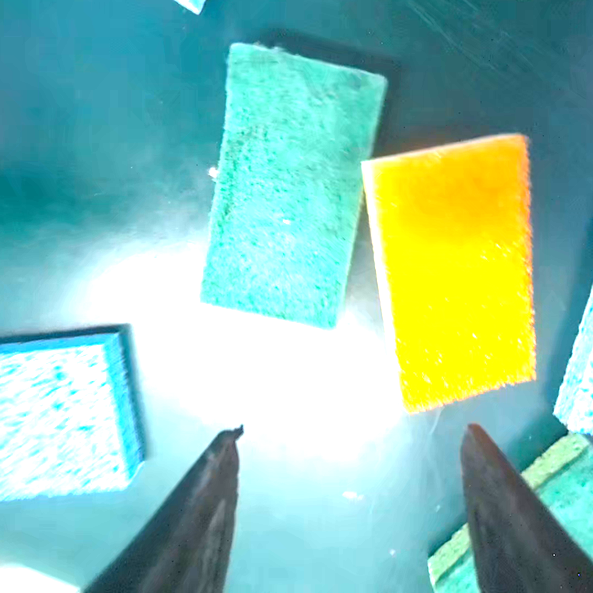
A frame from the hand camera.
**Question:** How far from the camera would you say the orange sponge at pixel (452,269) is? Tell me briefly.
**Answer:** Approximately 6.9 inches.

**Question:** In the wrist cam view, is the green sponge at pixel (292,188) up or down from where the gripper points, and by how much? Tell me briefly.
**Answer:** A correction of 1.3 inches up.

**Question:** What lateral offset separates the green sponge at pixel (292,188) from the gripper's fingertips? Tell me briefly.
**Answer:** 0.9 inches to the left.

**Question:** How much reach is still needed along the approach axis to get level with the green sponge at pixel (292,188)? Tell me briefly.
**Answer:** Around 4.1 inches to go.

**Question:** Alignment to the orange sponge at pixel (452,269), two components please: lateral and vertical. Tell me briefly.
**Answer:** Translate 2.0 inches to the right and 0.0 inches up.

